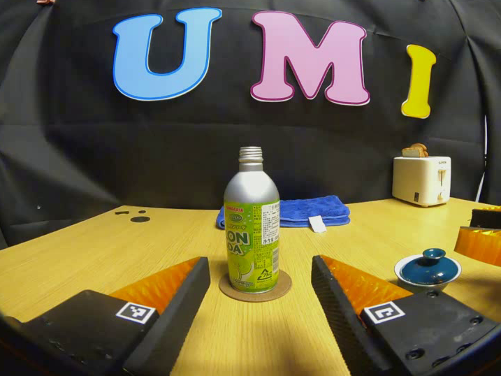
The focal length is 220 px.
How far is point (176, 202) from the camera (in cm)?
61.6
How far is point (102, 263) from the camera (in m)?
0.252
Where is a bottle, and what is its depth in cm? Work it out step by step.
Location: (251, 230)
Opposite edges: (225, 221), (280, 219)
Apparent size = sqrt((280 - 225)^2 + (221 - 219)^2) = 55 px
Actual size ≈ 5.9 cm
Depth = focal length * actual size / apparent size = 220 * 5.9 / 55 = 23.6 cm
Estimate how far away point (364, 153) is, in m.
0.669
